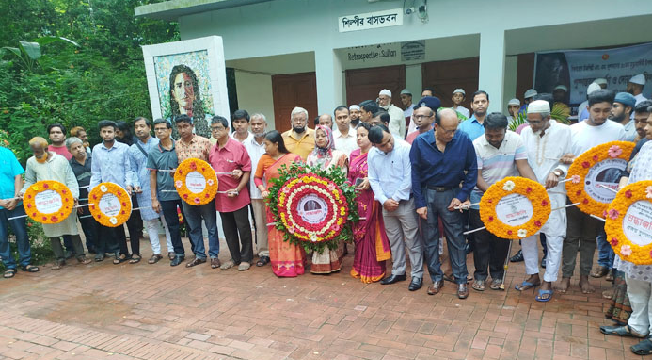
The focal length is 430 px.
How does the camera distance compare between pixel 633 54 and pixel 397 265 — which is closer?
pixel 397 265

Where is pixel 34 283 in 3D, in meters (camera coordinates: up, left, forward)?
(-1.37, 3.89, 5.75)

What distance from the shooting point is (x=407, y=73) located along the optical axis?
11.3 meters

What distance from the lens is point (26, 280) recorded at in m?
5.87

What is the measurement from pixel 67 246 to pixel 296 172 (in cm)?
421

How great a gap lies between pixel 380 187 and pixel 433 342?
170cm

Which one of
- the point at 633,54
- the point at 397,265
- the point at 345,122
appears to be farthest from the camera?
the point at 633,54

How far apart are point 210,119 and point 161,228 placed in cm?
229

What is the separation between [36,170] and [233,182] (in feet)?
9.32

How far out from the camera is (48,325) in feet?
14.5

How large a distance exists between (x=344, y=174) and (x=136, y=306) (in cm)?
275

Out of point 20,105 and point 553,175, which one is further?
point 20,105

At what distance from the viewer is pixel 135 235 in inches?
251

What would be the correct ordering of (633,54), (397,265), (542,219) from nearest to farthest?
(542,219)
(397,265)
(633,54)

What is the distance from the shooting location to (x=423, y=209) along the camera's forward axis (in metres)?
4.39

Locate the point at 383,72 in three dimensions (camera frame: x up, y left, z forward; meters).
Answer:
(2.87, -1.53, 11.54)

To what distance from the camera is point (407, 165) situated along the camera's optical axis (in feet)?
15.0

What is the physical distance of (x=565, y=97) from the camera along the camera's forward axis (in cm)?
952

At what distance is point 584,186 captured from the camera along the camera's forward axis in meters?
3.99

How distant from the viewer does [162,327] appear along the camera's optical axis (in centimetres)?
422

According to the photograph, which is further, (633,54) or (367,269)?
(633,54)

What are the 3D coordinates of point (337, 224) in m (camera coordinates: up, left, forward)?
(-0.51, -0.13, 4.91)

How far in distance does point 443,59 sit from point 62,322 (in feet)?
31.7
